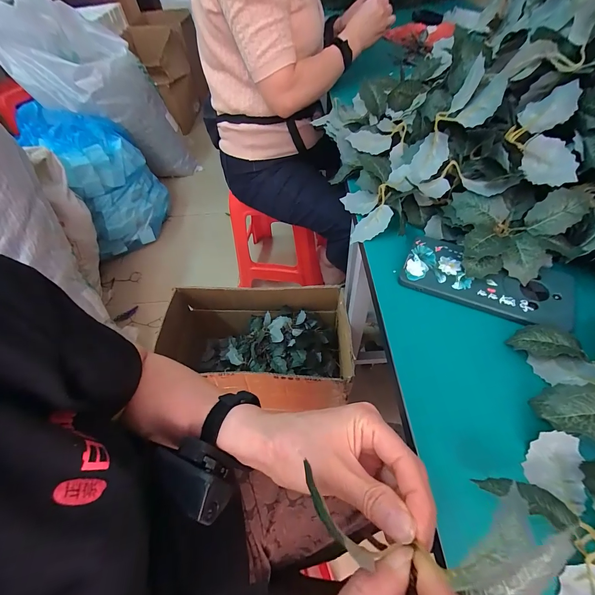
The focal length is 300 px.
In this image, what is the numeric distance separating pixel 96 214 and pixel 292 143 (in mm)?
1000

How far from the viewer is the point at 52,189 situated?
100.2cm

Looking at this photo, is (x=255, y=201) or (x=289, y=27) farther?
(x=255, y=201)

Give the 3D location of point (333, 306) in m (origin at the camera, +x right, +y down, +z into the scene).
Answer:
(0.115, 0.028, 0.940)

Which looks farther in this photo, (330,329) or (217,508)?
(330,329)

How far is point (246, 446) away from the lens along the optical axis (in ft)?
0.733

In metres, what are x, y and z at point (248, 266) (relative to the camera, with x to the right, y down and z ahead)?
(-0.195, -0.124, 1.186)

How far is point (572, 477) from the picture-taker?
21.7cm

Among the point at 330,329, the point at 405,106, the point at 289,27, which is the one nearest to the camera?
the point at 405,106

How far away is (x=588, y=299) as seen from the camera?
11.67 inches

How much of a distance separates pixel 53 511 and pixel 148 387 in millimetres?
135

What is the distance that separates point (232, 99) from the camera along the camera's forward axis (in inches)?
29.77

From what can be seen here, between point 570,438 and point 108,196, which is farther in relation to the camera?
point 108,196

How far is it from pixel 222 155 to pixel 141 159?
0.904m

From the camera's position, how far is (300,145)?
0.855 meters

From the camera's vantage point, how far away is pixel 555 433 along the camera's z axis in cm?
22.6

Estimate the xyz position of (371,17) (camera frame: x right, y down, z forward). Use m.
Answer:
(0.160, -0.607, 0.645)

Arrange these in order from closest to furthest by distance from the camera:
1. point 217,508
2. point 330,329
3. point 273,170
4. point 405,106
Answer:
point 217,508
point 405,106
point 273,170
point 330,329

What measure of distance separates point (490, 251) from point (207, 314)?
37.13 inches

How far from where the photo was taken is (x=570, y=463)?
0.724 feet

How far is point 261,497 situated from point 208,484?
0.696ft

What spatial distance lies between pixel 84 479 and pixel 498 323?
1.174 feet

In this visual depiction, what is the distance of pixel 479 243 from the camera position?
0.314 m
